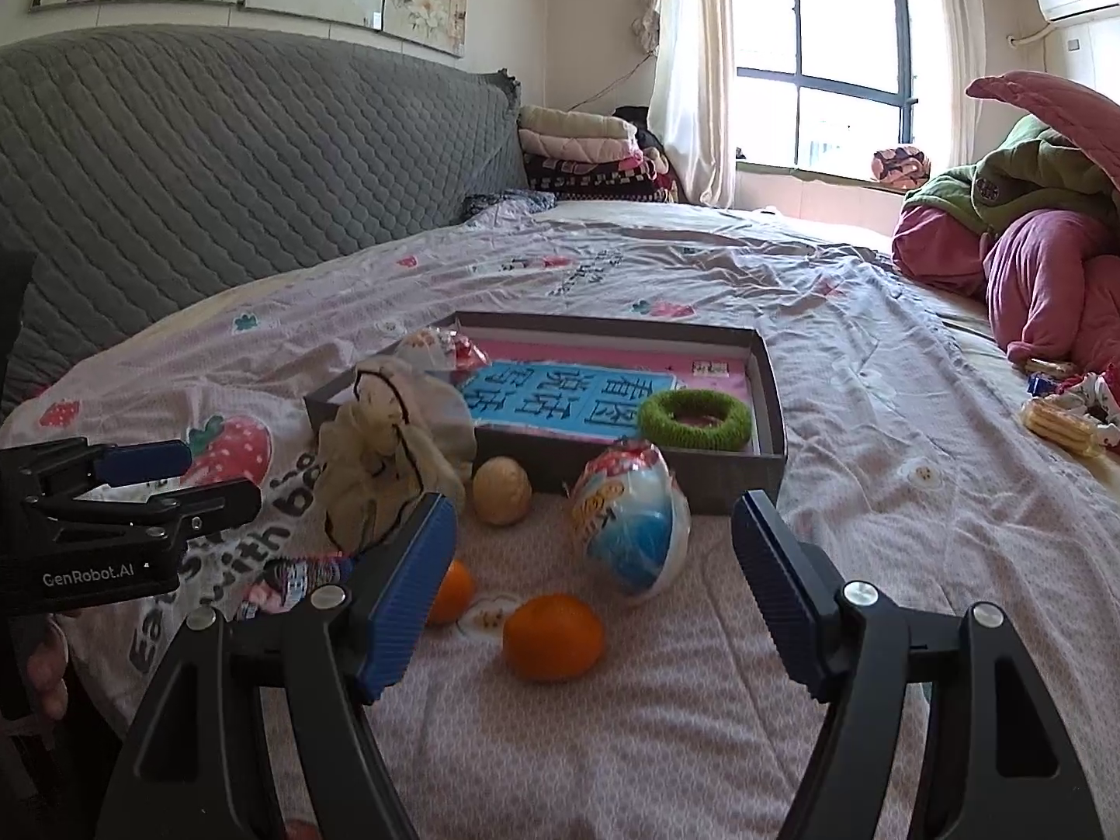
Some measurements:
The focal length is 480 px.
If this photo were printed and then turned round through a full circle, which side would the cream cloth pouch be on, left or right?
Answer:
left
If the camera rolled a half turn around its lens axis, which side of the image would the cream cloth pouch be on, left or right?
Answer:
right
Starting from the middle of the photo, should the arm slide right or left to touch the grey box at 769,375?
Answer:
right
